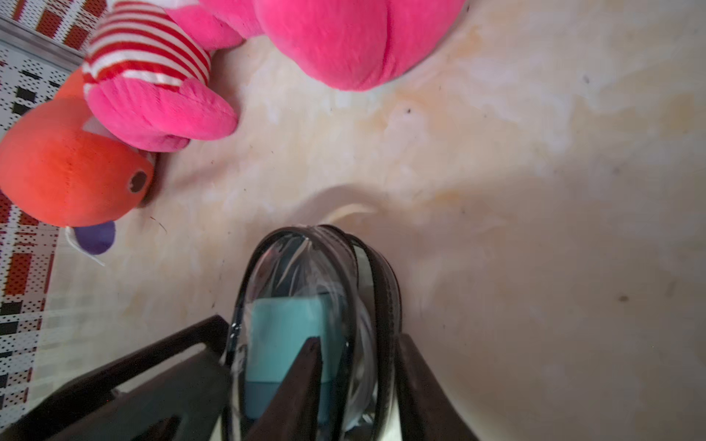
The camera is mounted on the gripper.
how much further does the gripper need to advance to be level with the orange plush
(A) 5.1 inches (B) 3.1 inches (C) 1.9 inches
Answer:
A
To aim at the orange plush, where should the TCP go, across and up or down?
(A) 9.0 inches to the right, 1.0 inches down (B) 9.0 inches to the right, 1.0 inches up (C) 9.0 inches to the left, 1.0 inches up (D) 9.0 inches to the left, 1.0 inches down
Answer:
C
